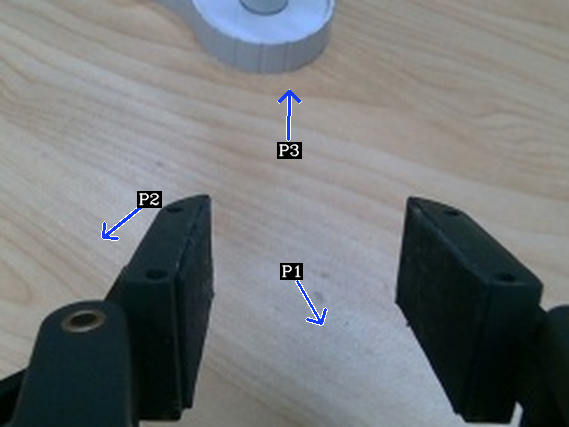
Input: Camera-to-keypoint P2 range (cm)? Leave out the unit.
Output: 15.8
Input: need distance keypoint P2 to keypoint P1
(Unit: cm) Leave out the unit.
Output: 7.4
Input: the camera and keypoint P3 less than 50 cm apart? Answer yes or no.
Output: yes
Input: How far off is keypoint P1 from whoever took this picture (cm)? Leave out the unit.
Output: 15.4
